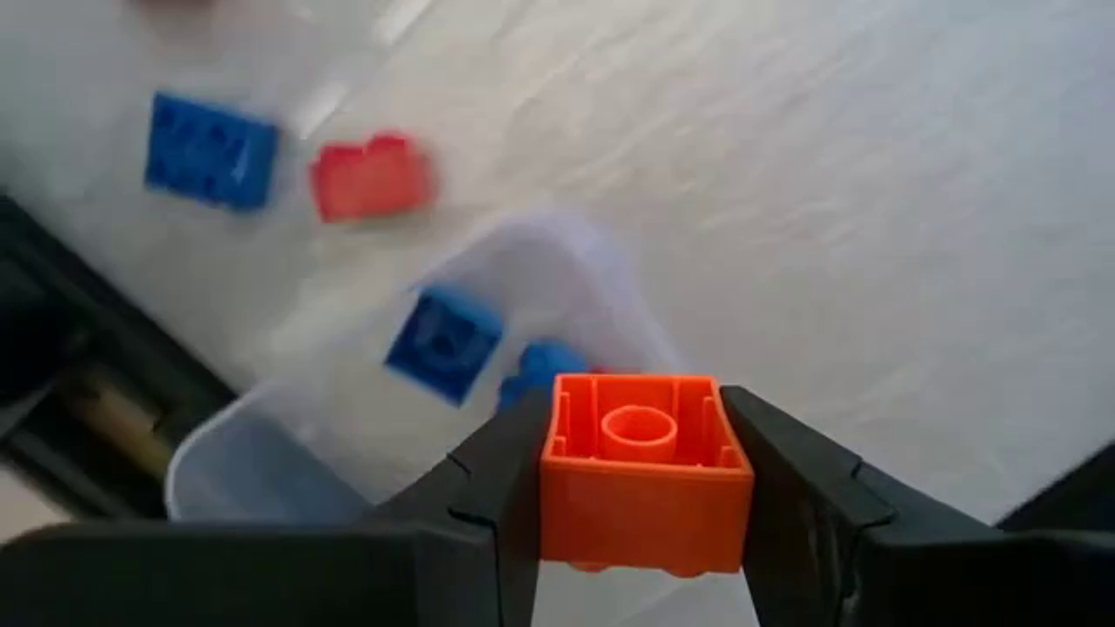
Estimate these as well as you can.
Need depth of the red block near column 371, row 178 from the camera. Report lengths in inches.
6.9
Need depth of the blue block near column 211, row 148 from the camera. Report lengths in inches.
7.1
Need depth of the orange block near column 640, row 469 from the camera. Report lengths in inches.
3.1
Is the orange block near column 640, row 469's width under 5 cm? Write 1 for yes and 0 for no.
1
